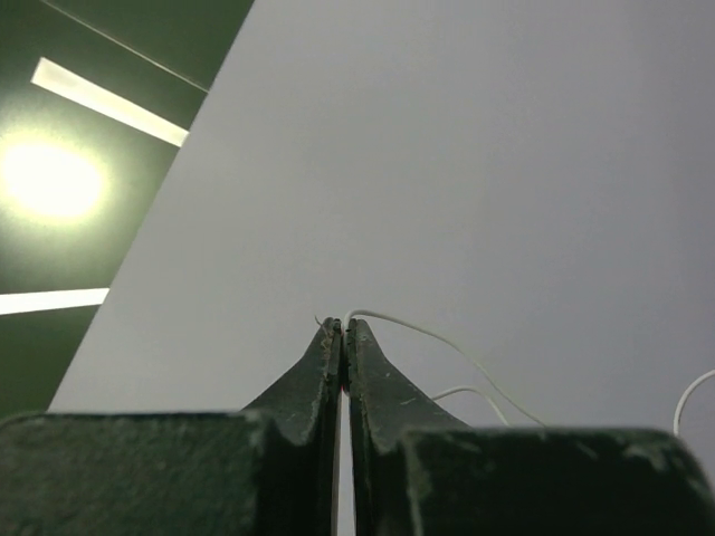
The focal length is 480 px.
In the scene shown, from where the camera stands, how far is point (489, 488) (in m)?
0.032

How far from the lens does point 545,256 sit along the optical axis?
48.9 centimetres

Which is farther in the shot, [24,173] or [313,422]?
[24,173]

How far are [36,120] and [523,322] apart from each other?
1641mm

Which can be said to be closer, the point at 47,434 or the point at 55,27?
the point at 47,434

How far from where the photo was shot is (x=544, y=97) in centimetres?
48.3

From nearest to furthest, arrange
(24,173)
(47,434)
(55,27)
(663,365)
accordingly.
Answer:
1. (47,434)
2. (663,365)
3. (55,27)
4. (24,173)

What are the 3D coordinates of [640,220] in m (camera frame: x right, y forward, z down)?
(0.274, 0.471, -0.046)

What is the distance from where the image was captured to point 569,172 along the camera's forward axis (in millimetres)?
482

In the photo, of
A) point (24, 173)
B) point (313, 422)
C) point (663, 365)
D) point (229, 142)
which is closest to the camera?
point (313, 422)

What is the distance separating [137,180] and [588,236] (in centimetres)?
191.6

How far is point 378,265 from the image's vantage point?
1.717ft

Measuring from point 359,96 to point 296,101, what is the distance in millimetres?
71

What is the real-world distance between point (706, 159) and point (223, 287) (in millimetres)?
511

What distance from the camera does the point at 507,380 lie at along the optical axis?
0.499 meters

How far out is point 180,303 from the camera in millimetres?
573

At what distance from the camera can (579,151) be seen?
479 millimetres

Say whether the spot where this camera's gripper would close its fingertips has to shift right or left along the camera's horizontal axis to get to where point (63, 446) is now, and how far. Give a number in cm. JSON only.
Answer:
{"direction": "left", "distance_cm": 1.7}

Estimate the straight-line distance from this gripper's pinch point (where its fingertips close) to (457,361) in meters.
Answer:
0.383

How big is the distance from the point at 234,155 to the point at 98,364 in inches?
12.44

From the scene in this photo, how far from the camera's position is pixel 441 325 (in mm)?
511

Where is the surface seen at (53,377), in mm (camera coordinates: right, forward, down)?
(-1374, 2126, 496)

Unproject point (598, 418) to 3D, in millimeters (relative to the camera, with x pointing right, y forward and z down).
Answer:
(240, 485, 150)

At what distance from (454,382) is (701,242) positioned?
27.1 centimetres

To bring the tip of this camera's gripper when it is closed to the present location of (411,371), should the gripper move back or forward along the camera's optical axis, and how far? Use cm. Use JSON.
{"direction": "forward", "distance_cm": 36.7}

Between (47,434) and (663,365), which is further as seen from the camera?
(663,365)

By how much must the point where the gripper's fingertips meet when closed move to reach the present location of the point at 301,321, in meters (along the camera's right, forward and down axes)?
(-0.060, 0.394, 0.040)
